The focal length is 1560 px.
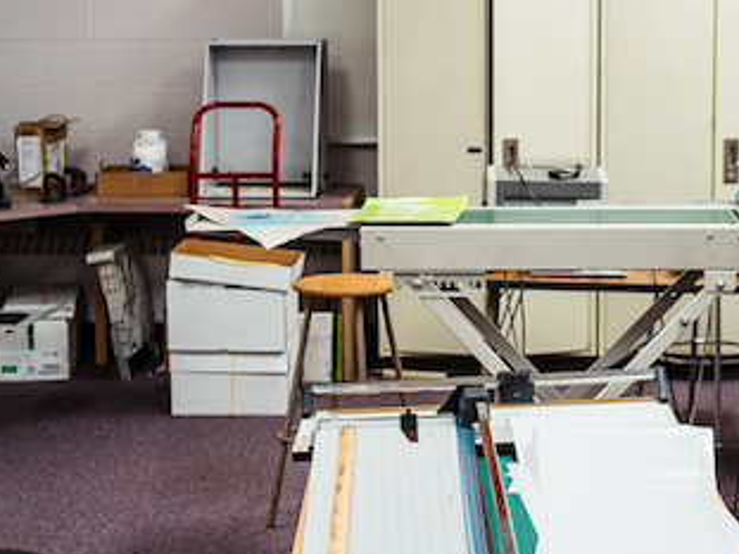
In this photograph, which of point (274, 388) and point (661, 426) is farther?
point (274, 388)

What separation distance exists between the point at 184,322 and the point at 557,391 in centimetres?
223

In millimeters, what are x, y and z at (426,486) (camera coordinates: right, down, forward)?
(93, 336, 2546)

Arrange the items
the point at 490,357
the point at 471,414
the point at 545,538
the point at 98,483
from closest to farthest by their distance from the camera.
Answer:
the point at 545,538 < the point at 471,414 < the point at 490,357 < the point at 98,483

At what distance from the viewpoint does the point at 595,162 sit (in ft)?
18.9

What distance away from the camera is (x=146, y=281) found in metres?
6.62

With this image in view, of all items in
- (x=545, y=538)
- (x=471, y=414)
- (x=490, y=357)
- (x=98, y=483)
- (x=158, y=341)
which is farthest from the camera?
(x=158, y=341)

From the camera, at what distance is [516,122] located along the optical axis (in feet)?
18.9

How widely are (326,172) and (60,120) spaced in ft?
3.54

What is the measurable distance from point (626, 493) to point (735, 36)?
3.58m

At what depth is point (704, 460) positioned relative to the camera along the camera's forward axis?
8.29 ft

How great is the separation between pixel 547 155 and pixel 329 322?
1.03 metres

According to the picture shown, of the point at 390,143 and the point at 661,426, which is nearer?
the point at 661,426

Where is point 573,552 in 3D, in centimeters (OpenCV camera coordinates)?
(29, 40, 226)

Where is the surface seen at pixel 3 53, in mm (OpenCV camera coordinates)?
(-1500, -923, 6554)

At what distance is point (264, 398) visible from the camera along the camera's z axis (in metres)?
5.67

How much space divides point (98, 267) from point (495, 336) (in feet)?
8.51

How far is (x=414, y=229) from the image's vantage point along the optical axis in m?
3.80

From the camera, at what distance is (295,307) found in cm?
573

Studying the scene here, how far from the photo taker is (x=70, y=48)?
6.54 meters

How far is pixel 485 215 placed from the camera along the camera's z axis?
4.03 m

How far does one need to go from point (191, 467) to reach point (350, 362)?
2.97ft

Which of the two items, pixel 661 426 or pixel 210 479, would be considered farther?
pixel 210 479
